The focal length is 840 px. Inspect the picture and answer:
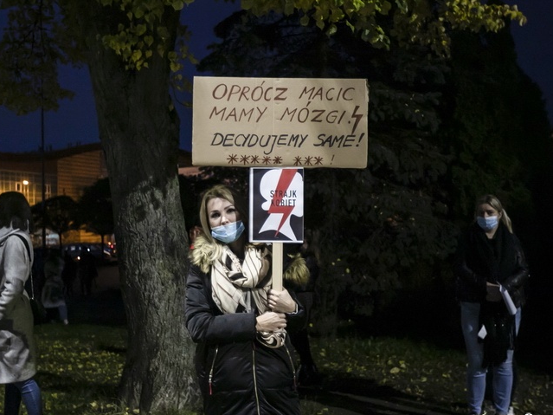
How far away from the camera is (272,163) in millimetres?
4430

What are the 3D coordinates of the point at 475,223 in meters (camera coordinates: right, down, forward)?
(1.69, 0.14, 7.23)

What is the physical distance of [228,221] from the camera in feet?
14.1

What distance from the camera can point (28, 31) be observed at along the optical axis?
36.0 ft

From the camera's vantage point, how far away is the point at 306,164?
176 inches

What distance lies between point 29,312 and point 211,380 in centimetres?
226

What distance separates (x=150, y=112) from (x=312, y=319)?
717 cm

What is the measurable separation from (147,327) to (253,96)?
129 inches

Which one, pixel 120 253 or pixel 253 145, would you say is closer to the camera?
pixel 253 145

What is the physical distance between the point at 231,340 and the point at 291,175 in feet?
3.06

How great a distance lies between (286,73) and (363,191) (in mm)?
2176

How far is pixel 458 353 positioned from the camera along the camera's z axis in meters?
11.8

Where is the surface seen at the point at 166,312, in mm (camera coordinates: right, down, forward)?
(-931, 887, 7117)

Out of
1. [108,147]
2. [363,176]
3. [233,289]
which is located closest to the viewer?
[233,289]

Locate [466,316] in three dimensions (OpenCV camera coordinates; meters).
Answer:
(1.62, 0.93, 7.22)

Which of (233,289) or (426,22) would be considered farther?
(426,22)

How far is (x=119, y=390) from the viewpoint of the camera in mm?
7448

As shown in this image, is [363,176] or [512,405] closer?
[512,405]

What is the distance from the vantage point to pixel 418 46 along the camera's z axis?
12.9m

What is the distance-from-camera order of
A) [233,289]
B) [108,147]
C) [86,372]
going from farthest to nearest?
[86,372]
[108,147]
[233,289]

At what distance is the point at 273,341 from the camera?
4.09 meters

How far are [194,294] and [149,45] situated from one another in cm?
327

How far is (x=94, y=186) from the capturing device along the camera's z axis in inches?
2290
